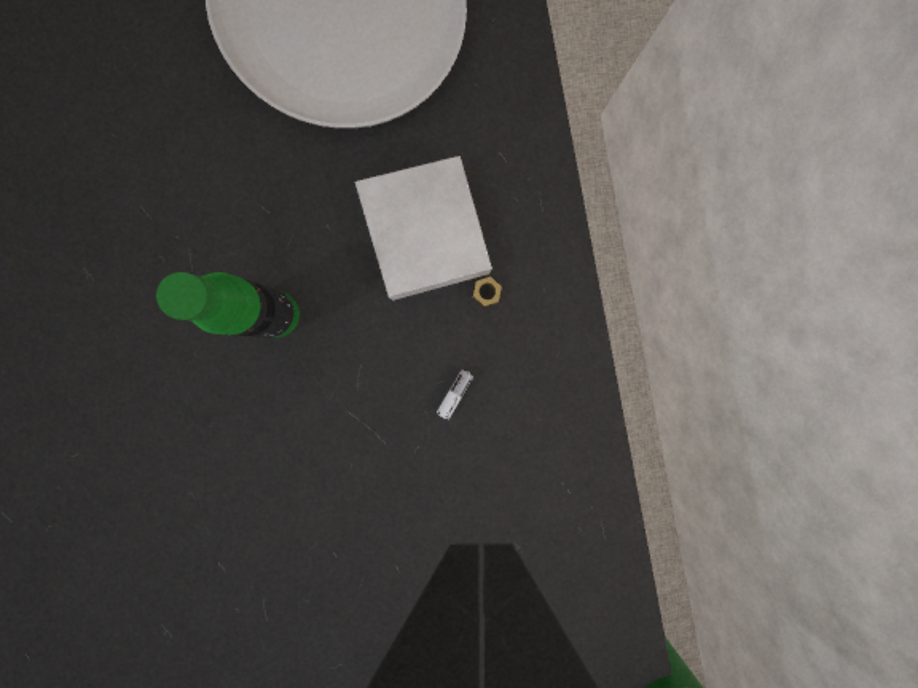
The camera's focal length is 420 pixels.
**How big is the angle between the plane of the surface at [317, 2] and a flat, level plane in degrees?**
0 deg.

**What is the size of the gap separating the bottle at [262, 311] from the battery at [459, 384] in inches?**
6.3 inches.

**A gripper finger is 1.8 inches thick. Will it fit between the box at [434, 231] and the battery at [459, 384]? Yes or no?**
Yes.

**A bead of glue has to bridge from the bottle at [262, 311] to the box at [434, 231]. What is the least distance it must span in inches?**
3.5 inches.

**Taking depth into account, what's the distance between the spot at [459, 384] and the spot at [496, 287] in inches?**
4.0 inches.

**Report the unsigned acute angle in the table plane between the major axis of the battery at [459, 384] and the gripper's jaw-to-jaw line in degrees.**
59 deg.

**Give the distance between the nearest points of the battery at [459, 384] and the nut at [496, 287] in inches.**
2.6 inches.

